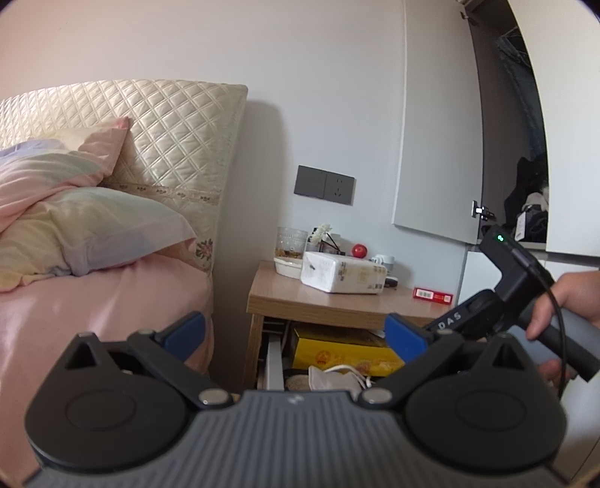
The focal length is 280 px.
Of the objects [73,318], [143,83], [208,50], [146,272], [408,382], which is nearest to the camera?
[408,382]

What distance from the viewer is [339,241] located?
78.4cm

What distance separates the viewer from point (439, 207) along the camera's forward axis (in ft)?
2.724

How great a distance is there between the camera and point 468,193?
2.745 ft

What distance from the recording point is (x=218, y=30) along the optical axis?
0.720 meters

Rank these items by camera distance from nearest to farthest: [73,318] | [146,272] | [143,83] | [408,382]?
[408,382]
[73,318]
[146,272]
[143,83]

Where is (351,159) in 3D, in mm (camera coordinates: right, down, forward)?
(164, -277, 810)

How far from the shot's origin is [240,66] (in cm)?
74.5

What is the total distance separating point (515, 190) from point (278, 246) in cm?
94.6

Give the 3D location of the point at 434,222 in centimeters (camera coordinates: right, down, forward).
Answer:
(44.8, -9.1, 83.3)

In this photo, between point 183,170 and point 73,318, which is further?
point 183,170

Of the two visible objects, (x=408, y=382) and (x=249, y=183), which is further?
(x=249, y=183)

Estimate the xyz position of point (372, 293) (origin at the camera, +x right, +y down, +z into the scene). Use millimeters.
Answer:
(140, 81, 501)

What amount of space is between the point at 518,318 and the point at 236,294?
2.344ft

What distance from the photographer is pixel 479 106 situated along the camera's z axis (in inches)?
32.40

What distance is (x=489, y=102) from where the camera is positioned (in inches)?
32.53

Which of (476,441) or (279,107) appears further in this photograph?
(279,107)

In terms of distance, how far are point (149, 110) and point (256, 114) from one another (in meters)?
0.323

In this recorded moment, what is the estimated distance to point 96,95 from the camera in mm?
579

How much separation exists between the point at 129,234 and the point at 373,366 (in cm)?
42.2

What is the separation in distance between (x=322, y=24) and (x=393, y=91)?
0.367 m

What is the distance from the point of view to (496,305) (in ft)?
0.662

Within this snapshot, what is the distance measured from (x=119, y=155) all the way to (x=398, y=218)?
82.8 cm
